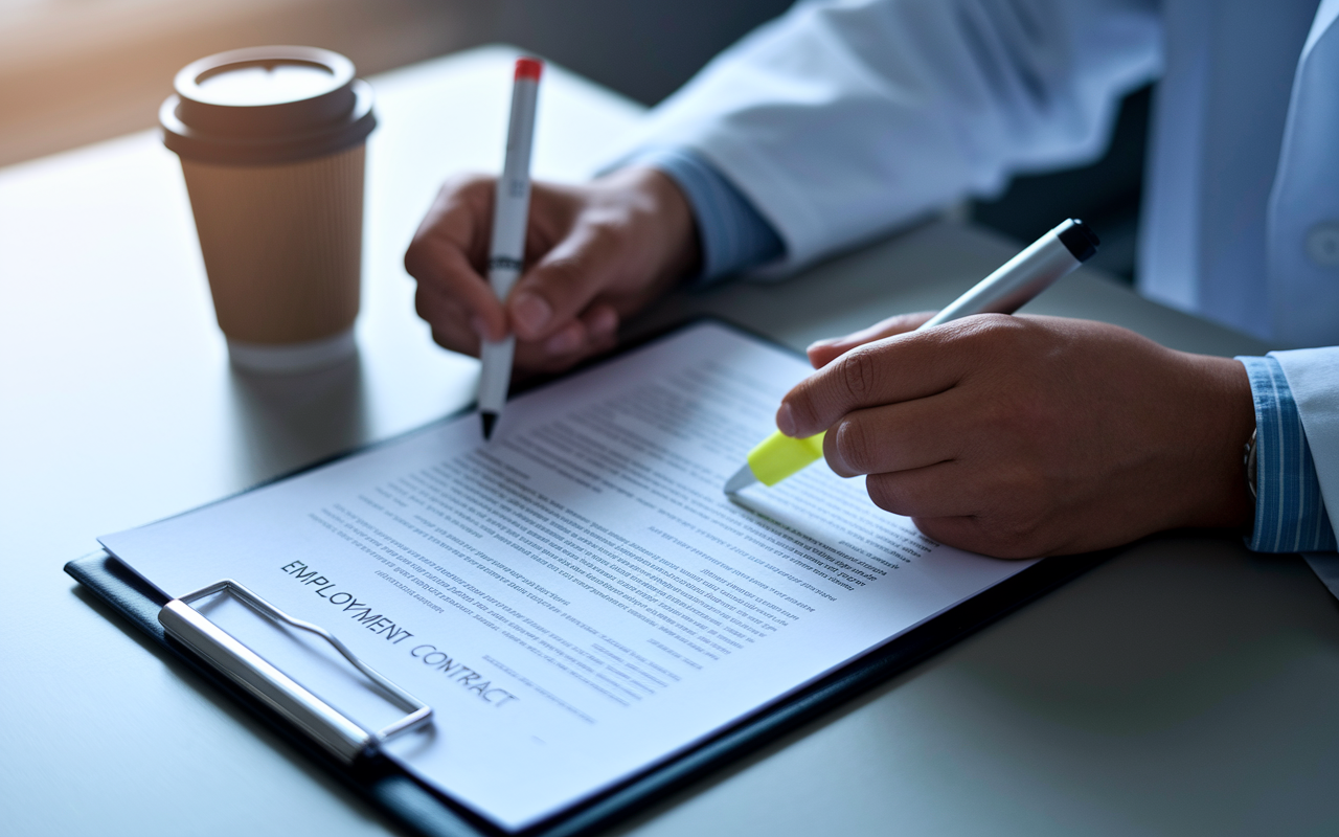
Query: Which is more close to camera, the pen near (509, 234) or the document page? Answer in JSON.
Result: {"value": "document page"}
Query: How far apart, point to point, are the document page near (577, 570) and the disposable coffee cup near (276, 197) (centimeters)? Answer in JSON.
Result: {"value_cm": 19.4}
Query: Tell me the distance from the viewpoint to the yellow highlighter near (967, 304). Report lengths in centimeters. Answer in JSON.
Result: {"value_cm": 55.7}
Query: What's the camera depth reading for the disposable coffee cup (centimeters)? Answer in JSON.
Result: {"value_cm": 61.1}
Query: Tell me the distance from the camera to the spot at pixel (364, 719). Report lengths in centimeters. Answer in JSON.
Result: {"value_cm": 46.9}
